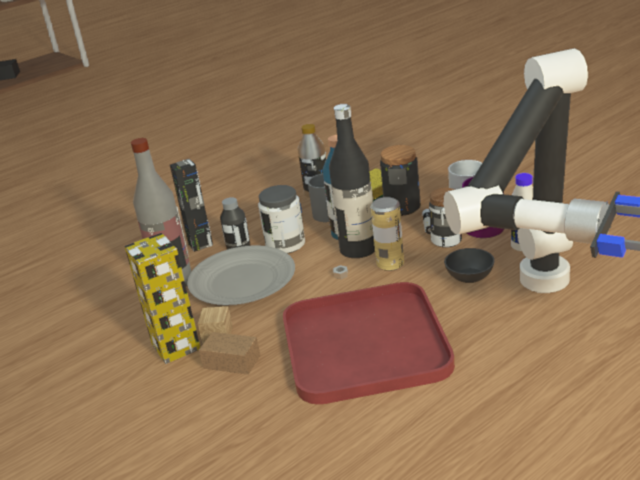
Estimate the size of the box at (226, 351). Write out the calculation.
True size: about 9.7 cm
Opposite edges: (200, 348), (259, 356)
Size in pixels = sqrt((259 - 200)^2 + (356 - 348)^2) = 60 px
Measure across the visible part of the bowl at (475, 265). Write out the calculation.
True size: about 8.7 cm
Opposite edges: (445, 265), (493, 265)
Size in pixels = 493 - 445 = 48 px
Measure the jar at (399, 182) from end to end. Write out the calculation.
True size: about 14.6 cm
Opposite edges: (397, 145), (402, 215)
Size in pixels = sqrt((402 - 397)^2 + (215 - 145)^2) = 70 px
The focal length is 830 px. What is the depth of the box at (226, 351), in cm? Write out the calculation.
Distance from the camera = focal length * true size / size in pixels = 830 * 9.7 / 60 = 134.2 cm
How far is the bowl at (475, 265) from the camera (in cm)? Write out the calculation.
Distance from the camera = focal length * true size / size in pixels = 830 * 8.7 / 48 = 150.4 cm
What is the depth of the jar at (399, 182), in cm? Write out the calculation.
Distance from the camera = focal length * true size / size in pixels = 830 * 14.6 / 70 = 173.1 cm
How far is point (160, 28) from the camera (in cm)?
335.2
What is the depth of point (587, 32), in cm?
265.1
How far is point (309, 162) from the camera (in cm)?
183.4
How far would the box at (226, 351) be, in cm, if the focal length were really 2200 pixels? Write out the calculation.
Distance from the camera = focal length * true size / size in pixels = 2200 * 9.7 / 60 = 355.7 cm
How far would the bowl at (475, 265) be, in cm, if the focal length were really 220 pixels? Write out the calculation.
Distance from the camera = focal length * true size / size in pixels = 220 * 8.7 / 48 = 39.9 cm
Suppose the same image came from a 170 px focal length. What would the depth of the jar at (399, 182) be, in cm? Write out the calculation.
Distance from the camera = focal length * true size / size in pixels = 170 * 14.6 / 70 = 35.5 cm
